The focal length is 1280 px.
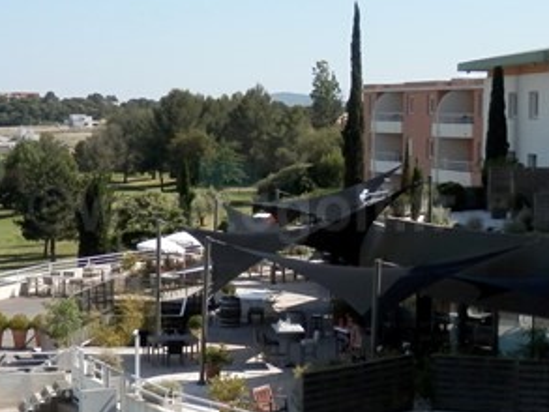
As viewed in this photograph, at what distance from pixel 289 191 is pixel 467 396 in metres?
54.7

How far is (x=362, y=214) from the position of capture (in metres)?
29.8

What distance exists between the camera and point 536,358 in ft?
70.0

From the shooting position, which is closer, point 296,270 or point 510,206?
point 296,270

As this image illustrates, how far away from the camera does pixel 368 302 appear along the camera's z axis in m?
21.5

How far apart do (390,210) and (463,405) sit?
1358 centimetres

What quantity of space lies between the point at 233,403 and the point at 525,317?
6632 millimetres

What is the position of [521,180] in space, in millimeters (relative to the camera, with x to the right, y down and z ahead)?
(5967, -610, 31118)

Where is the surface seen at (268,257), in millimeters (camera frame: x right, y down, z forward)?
(-102, 925, 23002)

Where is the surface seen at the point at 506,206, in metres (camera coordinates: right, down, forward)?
(5.65, 0.02, 31.37)

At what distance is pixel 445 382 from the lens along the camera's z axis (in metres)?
20.4

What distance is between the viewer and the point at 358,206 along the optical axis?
31.2m

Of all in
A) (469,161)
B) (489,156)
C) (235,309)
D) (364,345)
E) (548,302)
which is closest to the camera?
(548,302)

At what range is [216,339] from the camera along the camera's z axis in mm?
27968

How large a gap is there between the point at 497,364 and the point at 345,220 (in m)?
9.79

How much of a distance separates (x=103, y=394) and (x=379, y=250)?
23.4 ft

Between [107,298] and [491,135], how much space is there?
1282cm

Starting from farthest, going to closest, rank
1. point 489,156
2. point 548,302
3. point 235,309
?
point 489,156 > point 235,309 > point 548,302

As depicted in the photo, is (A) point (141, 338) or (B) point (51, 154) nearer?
(A) point (141, 338)

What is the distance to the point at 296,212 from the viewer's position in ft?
116

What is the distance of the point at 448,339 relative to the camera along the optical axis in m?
25.7

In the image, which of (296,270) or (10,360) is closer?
(296,270)

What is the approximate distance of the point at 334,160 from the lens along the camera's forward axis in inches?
2891
